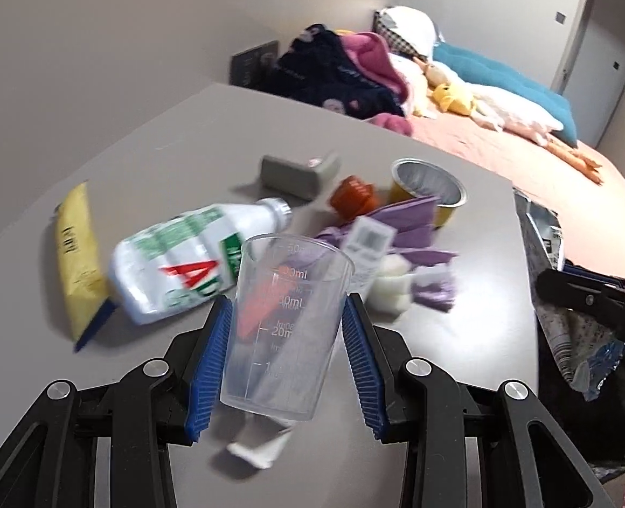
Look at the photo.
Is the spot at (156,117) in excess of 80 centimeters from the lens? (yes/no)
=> No
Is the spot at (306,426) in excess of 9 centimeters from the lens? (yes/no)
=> Yes
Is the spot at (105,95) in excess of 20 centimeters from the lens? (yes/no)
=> Yes
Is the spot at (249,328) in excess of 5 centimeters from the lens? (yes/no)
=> Yes
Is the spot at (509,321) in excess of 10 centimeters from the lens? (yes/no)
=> Yes
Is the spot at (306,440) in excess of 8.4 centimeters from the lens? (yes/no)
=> Yes
